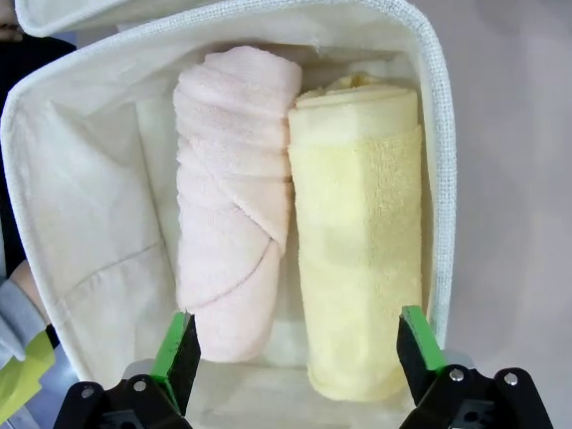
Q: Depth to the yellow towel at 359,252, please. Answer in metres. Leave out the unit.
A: 0.190
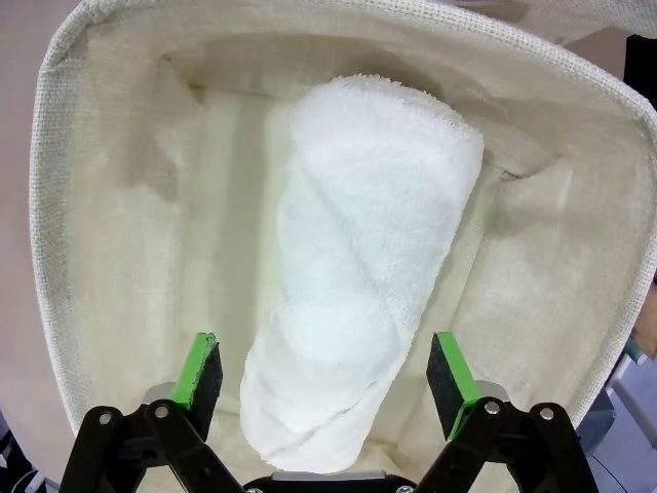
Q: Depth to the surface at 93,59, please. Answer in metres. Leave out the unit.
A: 0.100
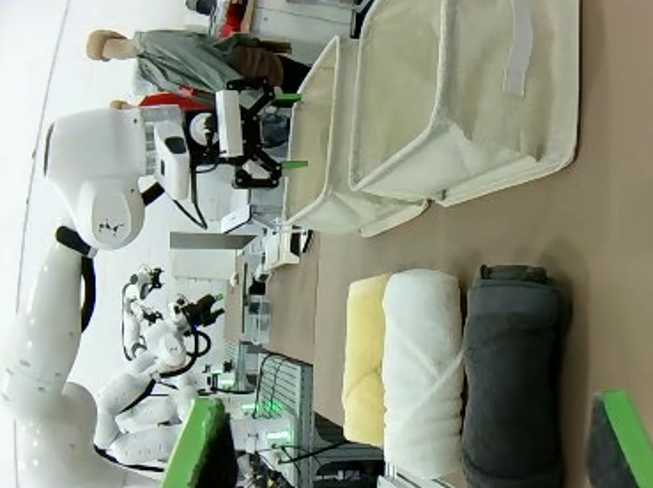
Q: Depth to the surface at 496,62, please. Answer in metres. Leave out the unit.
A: 0.483
